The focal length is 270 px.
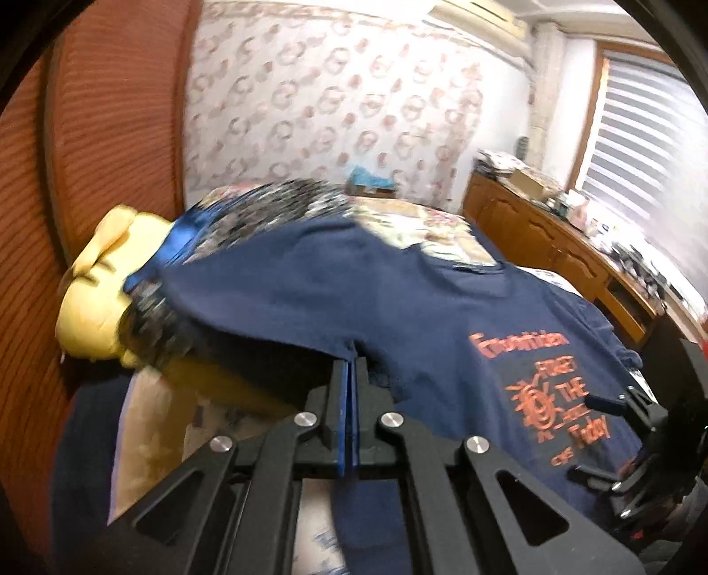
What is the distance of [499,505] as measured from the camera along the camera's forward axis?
39 mm

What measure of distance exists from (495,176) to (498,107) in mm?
698

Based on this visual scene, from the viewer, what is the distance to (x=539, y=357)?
0.944 ft

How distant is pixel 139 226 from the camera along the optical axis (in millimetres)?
481

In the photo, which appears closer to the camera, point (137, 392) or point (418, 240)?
point (137, 392)

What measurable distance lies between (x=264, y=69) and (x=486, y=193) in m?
1.95

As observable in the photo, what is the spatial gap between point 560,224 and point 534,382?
160.8cm

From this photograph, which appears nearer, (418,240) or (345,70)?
(418,240)

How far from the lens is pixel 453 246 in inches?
46.80

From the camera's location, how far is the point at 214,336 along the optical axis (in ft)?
0.49

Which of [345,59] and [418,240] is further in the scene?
[345,59]

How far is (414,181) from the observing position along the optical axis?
2.10 metres

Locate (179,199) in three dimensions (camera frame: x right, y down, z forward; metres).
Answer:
(-0.755, -0.386, 0.971)

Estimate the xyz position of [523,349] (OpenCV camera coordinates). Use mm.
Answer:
(215, 78, 294)

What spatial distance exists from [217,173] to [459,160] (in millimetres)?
1969

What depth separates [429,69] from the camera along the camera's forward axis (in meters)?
1.53

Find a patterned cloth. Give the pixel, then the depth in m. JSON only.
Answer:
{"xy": [275, 198], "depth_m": 0.318}

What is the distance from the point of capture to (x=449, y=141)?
6.255 feet
